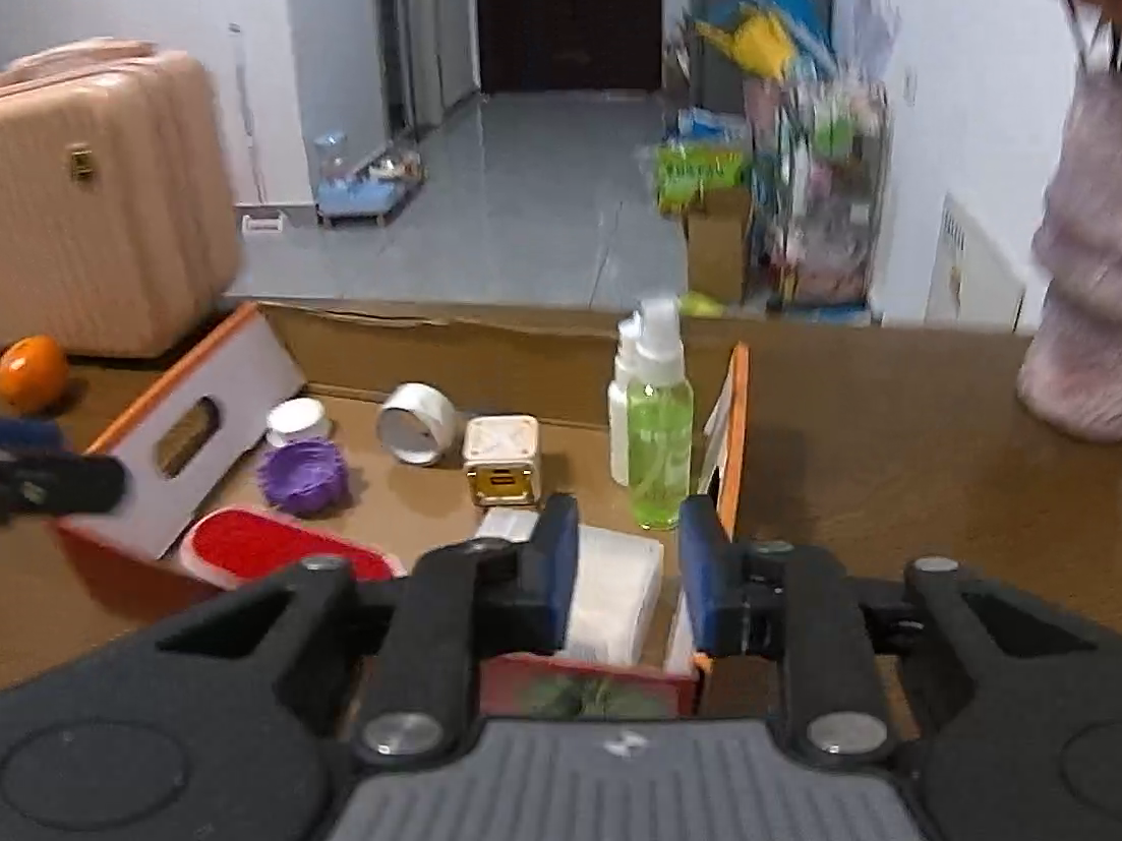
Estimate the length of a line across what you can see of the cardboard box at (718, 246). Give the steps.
Actual size: about 17.4 cm
Edges: (686, 246), (748, 246)
Size in pixels = 748 - 686 = 62 px
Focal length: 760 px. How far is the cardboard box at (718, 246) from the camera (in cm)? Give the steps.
Distance = focal length * actual size / size in pixels = 760 * 17.4 / 62 = 213.3 cm
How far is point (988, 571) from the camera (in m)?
0.352
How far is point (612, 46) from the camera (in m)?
4.422
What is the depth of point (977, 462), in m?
0.431
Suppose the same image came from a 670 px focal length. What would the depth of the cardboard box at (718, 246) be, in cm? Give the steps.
Distance = focal length * actual size / size in pixels = 670 * 17.4 / 62 = 188.0 cm
